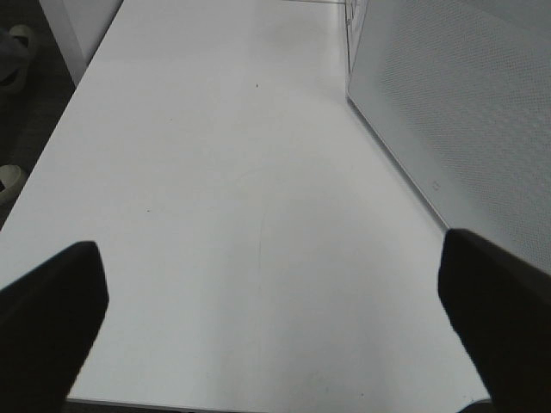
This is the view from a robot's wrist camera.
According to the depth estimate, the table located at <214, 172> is 46 centimetres from the camera.
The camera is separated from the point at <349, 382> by 34 centimetres.
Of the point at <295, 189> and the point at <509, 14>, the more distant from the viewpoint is the point at <295, 189>.
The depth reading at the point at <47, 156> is 47 centimetres.
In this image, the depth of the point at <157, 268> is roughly 39 centimetres.
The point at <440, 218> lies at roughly 42 centimetres from the camera.
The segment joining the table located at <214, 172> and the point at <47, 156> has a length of 18 centimetres.
